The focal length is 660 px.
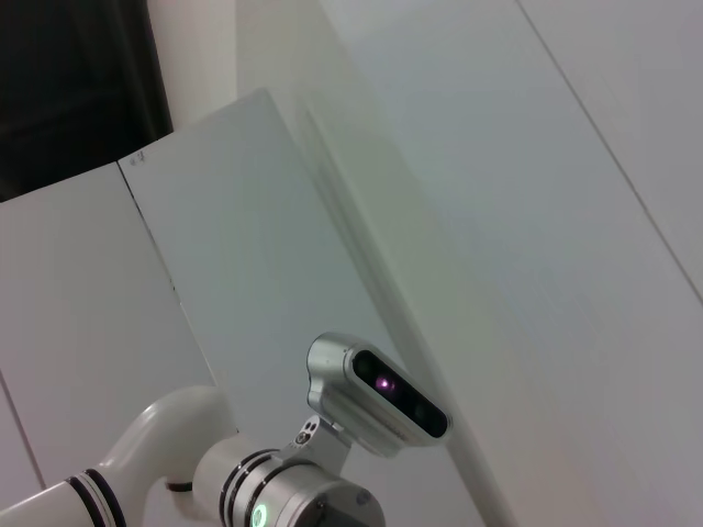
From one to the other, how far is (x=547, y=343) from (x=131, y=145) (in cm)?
321.7

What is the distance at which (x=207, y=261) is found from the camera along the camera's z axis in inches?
54.02

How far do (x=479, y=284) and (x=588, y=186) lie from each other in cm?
30.8

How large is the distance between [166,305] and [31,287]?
28.0 centimetres

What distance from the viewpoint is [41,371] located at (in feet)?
4.391

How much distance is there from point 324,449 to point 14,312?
3.846 ft

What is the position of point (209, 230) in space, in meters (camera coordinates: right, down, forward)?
(-0.311, -0.074, 1.383)

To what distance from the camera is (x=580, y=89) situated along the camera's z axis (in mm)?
559

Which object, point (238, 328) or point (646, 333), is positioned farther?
point (238, 328)

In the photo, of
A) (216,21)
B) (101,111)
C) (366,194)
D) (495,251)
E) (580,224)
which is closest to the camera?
(580,224)

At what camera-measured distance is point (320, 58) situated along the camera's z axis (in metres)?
1.082

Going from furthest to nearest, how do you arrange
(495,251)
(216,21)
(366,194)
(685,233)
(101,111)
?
(101,111), (216,21), (366,194), (495,251), (685,233)

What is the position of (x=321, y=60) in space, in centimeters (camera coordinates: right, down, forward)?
(-6.1, -33.1, 107.9)

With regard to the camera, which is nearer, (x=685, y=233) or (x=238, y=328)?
(x=685, y=233)

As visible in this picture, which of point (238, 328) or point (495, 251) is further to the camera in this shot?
point (238, 328)

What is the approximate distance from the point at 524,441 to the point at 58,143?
312.8 centimetres

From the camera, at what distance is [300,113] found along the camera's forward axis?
1.307 metres

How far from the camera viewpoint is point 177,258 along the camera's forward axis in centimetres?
138.4

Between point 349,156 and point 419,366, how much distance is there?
0.413 meters

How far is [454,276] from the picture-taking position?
3.131 ft

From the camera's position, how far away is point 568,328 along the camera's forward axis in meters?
0.732

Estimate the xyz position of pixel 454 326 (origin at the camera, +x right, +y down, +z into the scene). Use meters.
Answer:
(0.148, 0.095, 1.034)

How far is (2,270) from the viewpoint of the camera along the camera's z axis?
4.514ft
